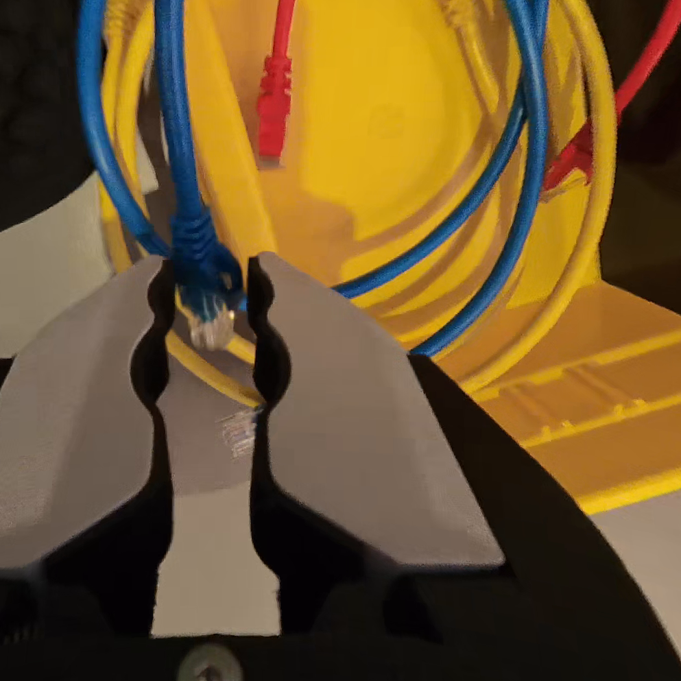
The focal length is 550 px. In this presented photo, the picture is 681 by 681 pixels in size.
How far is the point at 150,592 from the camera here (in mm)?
265

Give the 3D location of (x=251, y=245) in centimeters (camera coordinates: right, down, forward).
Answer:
(-2.9, -3.0, 17.1)

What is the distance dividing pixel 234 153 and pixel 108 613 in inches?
8.69

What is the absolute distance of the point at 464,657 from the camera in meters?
0.062

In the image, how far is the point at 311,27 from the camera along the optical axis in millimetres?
198

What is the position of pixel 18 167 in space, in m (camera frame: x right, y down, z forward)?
(-0.113, -0.061, 0.170)

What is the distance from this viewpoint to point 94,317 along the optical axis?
9.8cm

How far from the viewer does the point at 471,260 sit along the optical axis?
0.249 metres

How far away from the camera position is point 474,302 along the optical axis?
196 mm

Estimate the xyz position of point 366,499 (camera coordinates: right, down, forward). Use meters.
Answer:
(0.002, 0.020, 0.076)

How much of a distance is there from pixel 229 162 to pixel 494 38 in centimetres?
12.2

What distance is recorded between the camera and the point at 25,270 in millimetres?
200

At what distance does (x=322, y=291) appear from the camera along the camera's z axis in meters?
0.115

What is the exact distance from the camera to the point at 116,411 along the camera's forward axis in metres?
0.080
